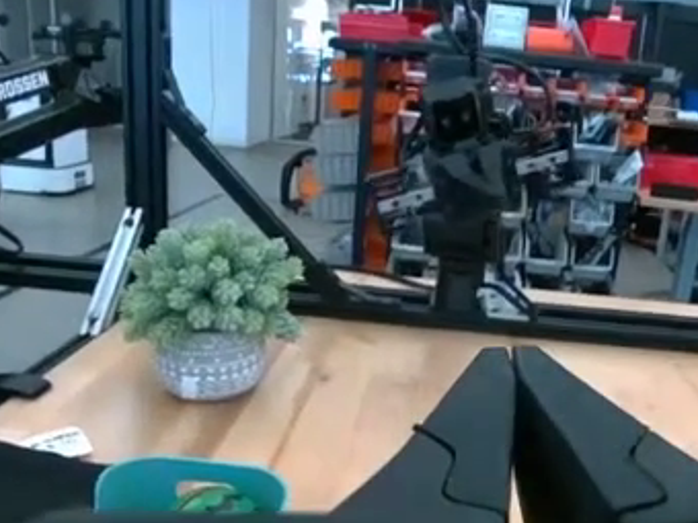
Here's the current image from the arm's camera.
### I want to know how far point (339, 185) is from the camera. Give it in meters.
2.67 m.

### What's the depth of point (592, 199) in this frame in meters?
2.04 m.

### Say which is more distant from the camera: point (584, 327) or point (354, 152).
Point (354, 152).

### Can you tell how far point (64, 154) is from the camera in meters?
4.00 m.

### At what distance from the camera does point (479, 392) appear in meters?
0.08 m.

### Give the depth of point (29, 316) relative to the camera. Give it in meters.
2.80 m.

